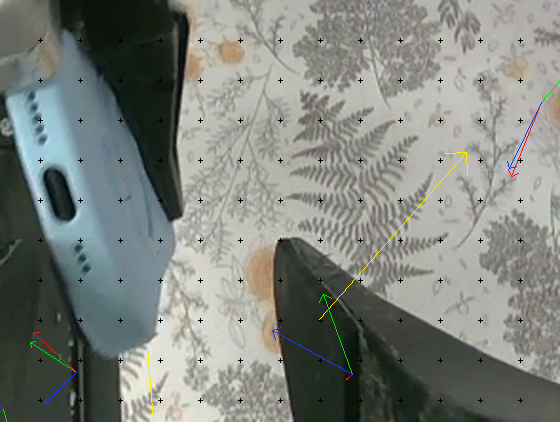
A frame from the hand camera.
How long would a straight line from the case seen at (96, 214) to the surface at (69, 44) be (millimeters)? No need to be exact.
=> About 43 millimetres
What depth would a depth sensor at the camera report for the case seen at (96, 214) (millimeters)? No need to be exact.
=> About 149 millimetres
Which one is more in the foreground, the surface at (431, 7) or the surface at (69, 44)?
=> The surface at (69, 44)
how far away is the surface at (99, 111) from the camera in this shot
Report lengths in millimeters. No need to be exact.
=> About 179 millimetres
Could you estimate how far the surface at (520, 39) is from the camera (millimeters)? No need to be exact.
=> About 561 millimetres
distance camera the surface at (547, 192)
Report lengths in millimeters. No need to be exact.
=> About 532 millimetres
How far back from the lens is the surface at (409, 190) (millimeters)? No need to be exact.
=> About 538 millimetres
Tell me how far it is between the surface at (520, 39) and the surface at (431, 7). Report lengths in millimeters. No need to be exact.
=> About 67 millimetres
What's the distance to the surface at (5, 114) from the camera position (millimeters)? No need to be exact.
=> About 559 millimetres
